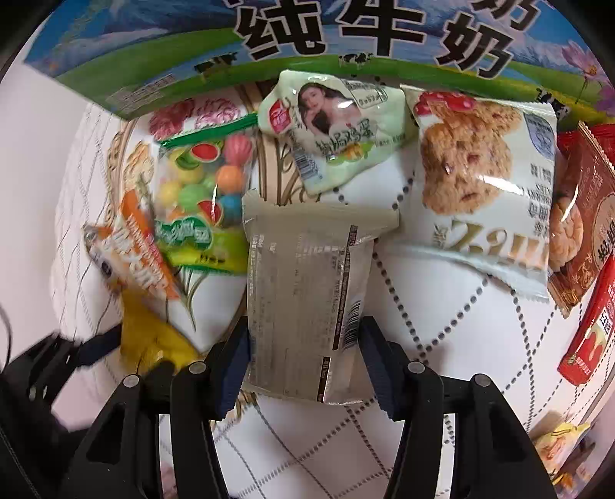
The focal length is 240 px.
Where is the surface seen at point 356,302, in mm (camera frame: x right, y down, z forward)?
(20, 19, 98)

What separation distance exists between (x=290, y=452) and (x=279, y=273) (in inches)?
6.25

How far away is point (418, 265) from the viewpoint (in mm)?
108

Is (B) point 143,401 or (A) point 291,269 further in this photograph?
(A) point 291,269

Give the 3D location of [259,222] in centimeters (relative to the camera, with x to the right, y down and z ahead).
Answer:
(-2.0, -1.5, 9.6)

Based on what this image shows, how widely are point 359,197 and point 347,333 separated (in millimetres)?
64

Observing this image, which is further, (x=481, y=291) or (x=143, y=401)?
(x=481, y=291)

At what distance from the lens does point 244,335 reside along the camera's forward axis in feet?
0.32

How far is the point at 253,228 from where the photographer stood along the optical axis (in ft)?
0.32

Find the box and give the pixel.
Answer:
[162,50]

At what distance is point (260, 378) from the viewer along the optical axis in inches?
4.21

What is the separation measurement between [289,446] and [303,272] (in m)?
0.15

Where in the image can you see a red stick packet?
(592, 326)

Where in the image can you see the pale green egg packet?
[331, 131]

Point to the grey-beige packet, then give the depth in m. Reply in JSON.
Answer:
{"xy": [308, 280], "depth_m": 0.094}

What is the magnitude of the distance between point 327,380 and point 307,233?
2.72 inches

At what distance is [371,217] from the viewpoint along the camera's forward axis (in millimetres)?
93

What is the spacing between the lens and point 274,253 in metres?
0.10

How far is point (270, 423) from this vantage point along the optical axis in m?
0.15

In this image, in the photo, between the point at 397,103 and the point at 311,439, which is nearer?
the point at 397,103

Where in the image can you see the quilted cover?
(442, 338)

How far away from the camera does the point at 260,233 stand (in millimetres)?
96

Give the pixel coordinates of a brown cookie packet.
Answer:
[577,223]
